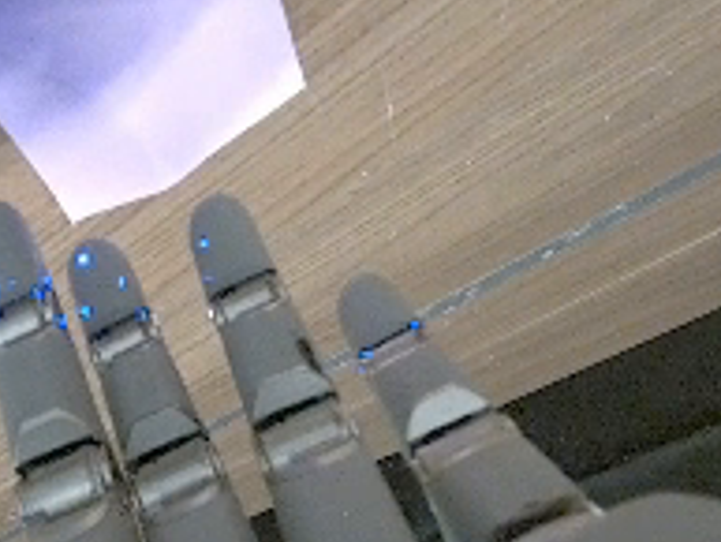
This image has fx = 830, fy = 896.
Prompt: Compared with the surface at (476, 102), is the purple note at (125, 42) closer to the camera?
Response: Yes

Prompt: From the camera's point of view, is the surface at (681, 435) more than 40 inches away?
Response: No

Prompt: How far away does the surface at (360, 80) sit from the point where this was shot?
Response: 0.269 meters.

